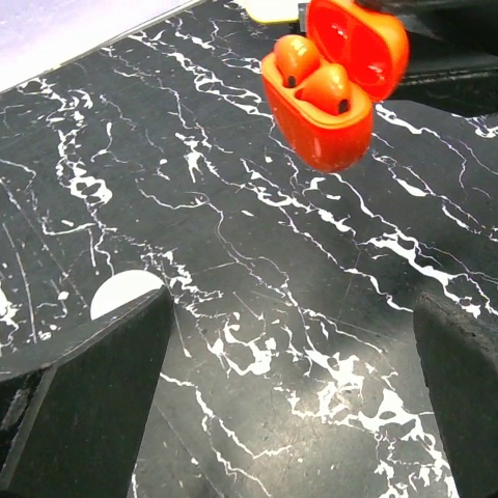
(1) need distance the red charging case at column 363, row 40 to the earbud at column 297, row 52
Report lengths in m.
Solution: I'd say 0.021 m.
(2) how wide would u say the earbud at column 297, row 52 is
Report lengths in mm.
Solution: I'd put it at 14 mm.
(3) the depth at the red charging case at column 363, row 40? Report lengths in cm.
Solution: Looks like 12.0 cm.
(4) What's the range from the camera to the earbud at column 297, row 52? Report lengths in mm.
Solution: Roughly 128 mm.
